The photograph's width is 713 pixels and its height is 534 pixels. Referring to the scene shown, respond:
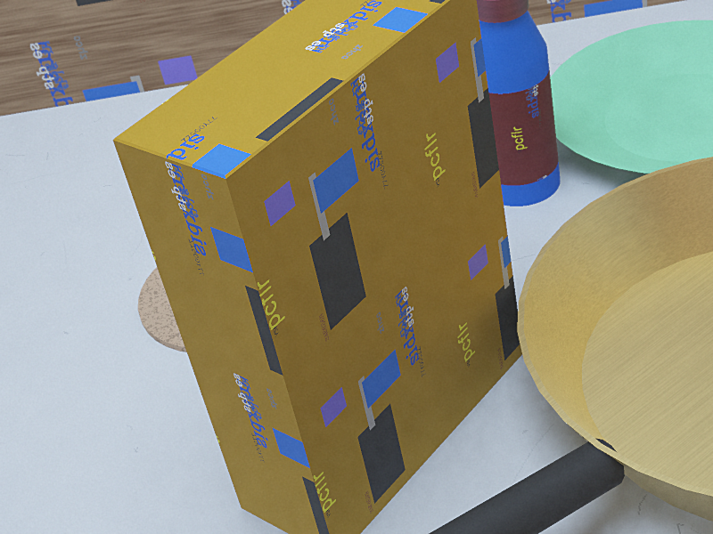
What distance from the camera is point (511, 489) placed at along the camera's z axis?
1.717ft

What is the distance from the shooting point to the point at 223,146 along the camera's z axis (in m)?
0.47

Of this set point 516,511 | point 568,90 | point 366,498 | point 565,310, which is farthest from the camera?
point 568,90

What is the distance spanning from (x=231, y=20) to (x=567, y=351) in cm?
68.1

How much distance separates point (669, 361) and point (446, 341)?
115 millimetres

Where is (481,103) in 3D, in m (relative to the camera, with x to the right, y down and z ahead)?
(0.054, -0.070, 0.562)

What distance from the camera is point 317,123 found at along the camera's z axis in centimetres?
48.0

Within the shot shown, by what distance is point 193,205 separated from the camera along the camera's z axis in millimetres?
474

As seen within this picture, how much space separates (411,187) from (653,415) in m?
0.17

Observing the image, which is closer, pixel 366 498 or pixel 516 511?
pixel 516 511

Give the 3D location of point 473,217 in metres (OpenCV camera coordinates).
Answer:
(0.052, -0.022, 0.584)

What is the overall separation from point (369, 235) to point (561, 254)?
0.16m

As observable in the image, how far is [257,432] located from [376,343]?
0.06 metres

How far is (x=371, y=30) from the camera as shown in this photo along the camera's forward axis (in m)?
0.51

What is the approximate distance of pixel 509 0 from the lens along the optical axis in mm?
682

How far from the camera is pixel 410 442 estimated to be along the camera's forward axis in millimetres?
597

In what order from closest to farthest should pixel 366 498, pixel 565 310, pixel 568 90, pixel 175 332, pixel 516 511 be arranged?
pixel 516 511 < pixel 366 498 < pixel 565 310 < pixel 175 332 < pixel 568 90

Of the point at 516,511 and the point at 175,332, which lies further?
the point at 175,332

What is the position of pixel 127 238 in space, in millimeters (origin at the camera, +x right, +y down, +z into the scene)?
(-140, -18, 800)

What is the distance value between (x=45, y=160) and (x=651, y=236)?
423mm

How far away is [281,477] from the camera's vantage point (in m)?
0.56

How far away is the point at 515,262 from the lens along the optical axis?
2.349 feet

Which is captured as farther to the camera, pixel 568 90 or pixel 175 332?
pixel 568 90
